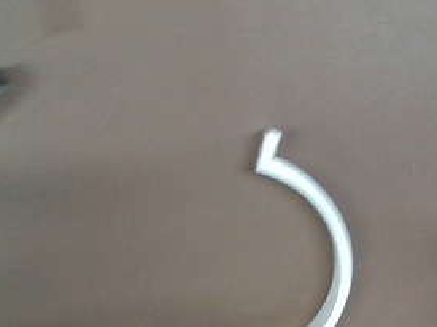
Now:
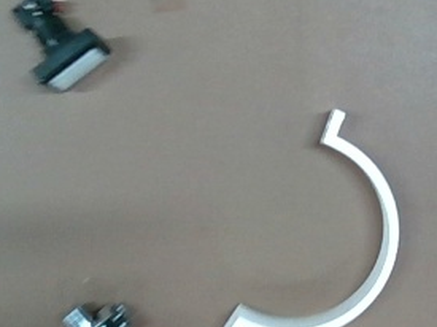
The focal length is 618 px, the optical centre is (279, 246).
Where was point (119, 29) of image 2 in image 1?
[11, 56]
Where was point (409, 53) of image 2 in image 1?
[347, 57]
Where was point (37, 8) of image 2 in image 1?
out of view
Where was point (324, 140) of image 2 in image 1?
[259, 167]
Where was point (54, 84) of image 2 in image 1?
out of view
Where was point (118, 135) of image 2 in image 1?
[25, 177]
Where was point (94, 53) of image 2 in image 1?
out of view
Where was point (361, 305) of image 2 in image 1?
out of view
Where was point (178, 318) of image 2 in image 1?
out of view
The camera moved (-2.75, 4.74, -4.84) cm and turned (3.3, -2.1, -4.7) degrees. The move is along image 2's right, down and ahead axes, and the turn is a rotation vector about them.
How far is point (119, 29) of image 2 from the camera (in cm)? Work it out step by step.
In image 1: (11, 56)
Lens distortion: small
Corrected for the turn = (11, 56) rotated by (-3.3, 2.1, 4.7) degrees = (56, 77)
Parallax in x = 56 - 119 = -63 px
Pixels from centre = 56 - 279 = -223 px
Depth = (focal length * move right - pixels from centre * move ahead) / parallax = (618 * (-2.75) - (-223) * (-4.84)) / (-63) = (-1699.5 - 1079.32) / (-63) = -2778.82 / (-63) = 44.1 cm
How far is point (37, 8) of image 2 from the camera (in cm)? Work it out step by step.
In image 1: out of view, so can't triangulate
Estimated depth ~ 41.4 cm
